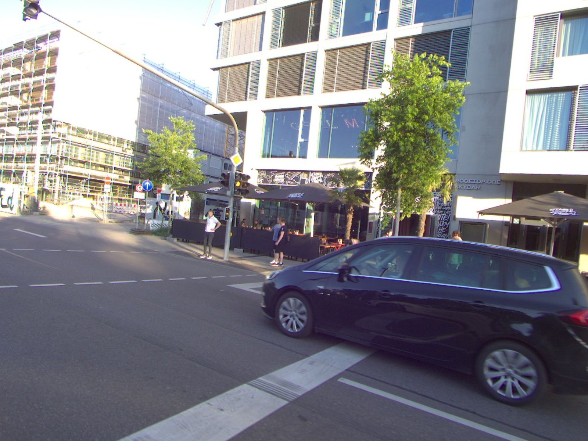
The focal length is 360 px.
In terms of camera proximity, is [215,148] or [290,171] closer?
[290,171]

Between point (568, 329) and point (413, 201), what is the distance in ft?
25.2

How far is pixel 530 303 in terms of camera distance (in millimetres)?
3674

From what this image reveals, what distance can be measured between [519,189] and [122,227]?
23.8m

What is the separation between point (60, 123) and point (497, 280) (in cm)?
5311

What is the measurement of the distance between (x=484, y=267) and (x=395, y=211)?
22.8 feet

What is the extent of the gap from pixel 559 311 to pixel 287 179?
775 inches

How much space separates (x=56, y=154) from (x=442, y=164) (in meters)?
50.2

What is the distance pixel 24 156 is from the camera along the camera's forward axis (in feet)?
156

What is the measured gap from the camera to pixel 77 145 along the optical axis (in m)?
48.0

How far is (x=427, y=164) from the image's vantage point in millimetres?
9819

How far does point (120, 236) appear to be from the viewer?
19752 millimetres

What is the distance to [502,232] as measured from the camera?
1608 centimetres

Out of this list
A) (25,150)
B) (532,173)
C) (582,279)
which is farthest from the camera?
(25,150)

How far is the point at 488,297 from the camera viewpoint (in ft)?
12.8

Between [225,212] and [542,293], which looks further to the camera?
[225,212]

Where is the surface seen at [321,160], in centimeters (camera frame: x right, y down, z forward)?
(161, -343, 2147)

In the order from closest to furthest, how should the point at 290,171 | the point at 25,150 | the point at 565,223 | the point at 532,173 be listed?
the point at 565,223 < the point at 532,173 < the point at 290,171 < the point at 25,150

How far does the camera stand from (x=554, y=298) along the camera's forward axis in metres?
3.61

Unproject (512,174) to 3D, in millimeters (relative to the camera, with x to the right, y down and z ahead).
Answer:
(8823, -1793, 14359)

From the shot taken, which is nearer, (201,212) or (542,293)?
(542,293)

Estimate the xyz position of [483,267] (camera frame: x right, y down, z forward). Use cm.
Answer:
(207, 49, 387)

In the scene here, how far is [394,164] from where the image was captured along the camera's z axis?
11151mm
